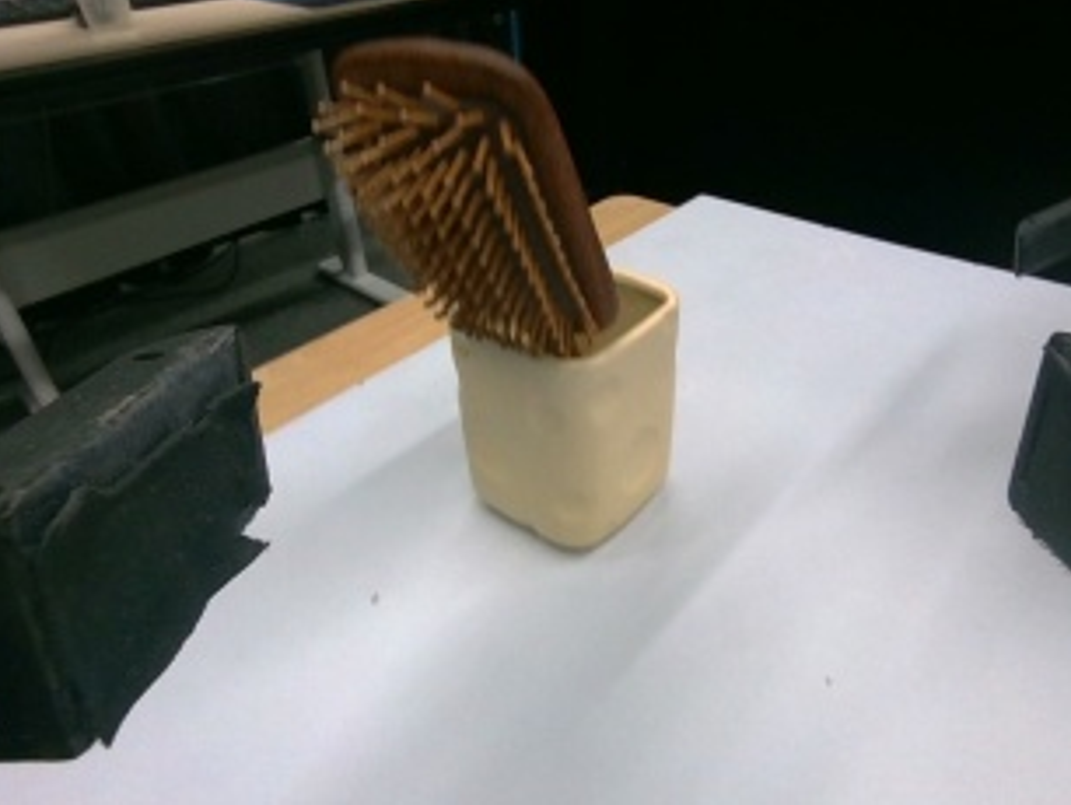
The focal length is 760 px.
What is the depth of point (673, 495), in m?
0.39
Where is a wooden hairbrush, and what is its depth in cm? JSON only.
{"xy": [446, 148], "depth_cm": 22.7}
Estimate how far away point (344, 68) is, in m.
0.24
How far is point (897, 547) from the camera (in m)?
0.36
